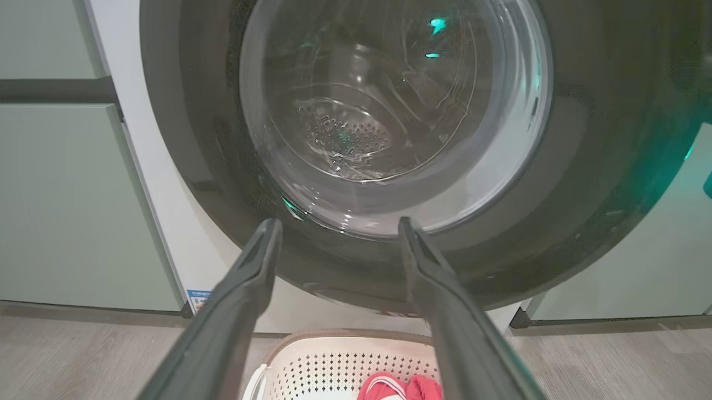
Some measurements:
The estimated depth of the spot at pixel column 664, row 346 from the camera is 64.9 centimetres.
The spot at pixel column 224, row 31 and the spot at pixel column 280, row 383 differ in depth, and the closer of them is the spot at pixel column 224, row 31.
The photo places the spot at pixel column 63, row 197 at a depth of 40.7 centimetres.
